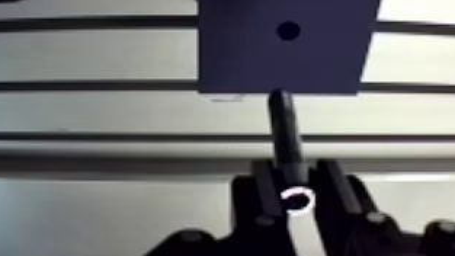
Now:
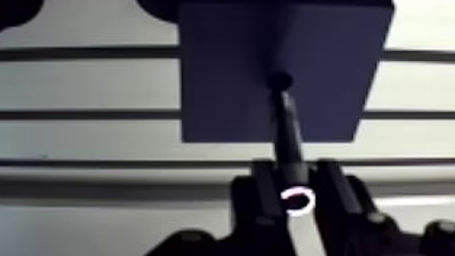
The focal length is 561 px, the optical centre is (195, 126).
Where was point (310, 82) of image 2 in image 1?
[316, 38]
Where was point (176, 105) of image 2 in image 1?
[194, 75]
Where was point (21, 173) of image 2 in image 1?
[39, 148]
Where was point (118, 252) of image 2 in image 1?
[131, 231]
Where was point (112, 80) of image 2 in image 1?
[131, 50]
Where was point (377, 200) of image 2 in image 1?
[382, 176]
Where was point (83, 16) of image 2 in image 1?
out of view
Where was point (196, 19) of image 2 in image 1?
out of view
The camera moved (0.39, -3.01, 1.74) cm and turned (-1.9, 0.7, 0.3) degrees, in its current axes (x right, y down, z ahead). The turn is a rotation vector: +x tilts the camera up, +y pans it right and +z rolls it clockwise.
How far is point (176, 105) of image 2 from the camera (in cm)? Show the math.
Same point in image 1: (194, 75)
Lens distortion: small
Without the rotation = (194, 75) rotated by (1.9, -0.7, -0.3) degrees = (187, 56)
Shift in y = 56 - 105 = -49 px
Pixels from centre = 56 - 126 = -70 px
Depth = (focal length · move down - pixels from centre · move ahead) / shift = (561 · (-3.01) - (-70) · 1.74) / (-49) = (-1688.61 - (-121.8)) / (-49) = -1566.81 / (-49) = 32.0 cm
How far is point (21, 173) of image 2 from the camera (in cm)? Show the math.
Same point in image 1: (39, 148)
Lens distortion: too large to triangulate
Depth ≈ 37.9 cm
